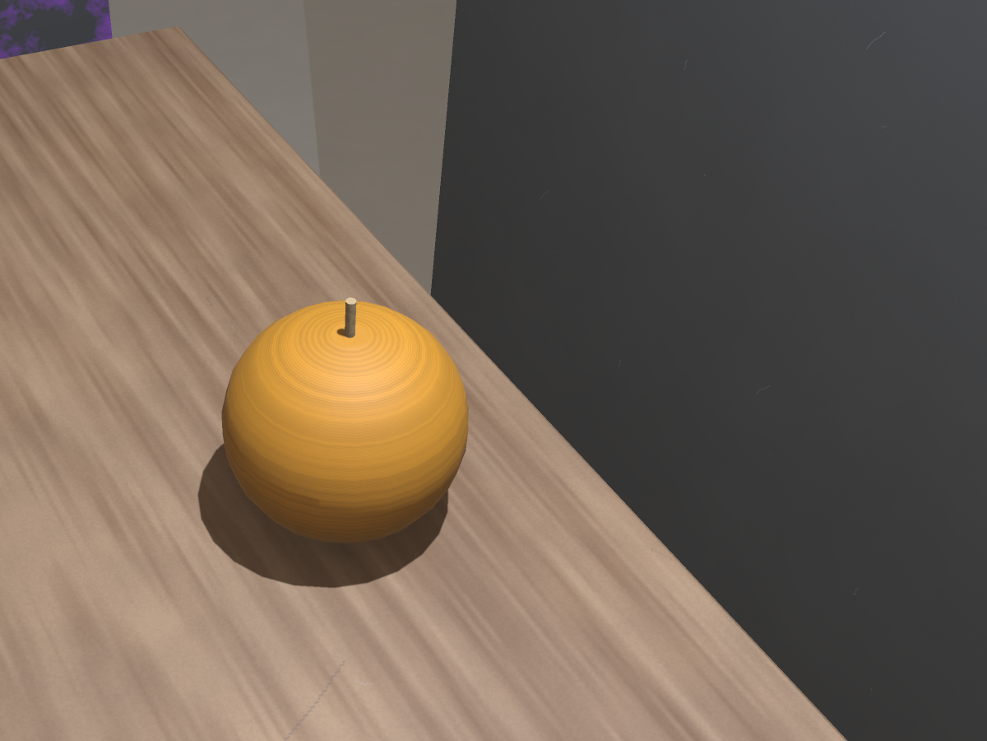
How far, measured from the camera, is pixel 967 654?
0.464 m

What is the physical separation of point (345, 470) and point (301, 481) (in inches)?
0.43

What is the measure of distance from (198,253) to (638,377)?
23.8cm

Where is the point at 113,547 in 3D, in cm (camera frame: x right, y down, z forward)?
(-9.5, 4.4, 32.1)

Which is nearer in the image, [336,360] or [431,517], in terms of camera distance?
[336,360]

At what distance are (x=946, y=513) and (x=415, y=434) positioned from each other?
0.237 m

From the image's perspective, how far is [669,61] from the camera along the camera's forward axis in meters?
0.501

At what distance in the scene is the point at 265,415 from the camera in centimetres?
29.7

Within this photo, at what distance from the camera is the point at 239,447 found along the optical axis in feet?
0.995

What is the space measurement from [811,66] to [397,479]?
0.764 feet

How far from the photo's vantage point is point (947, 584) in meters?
0.461

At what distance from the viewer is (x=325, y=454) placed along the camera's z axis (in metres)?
0.293

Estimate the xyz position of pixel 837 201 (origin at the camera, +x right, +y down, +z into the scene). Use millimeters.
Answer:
(121, -59, 449)

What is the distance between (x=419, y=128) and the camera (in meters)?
2.045

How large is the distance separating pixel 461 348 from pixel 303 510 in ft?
0.345

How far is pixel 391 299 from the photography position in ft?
1.336

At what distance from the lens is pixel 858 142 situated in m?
0.433

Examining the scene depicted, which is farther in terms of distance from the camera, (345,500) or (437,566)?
(437,566)

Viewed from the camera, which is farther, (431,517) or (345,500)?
(431,517)

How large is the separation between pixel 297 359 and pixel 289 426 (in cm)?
1.6

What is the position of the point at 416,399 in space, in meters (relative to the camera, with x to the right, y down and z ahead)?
(-0.018, 0.007, 0.300)
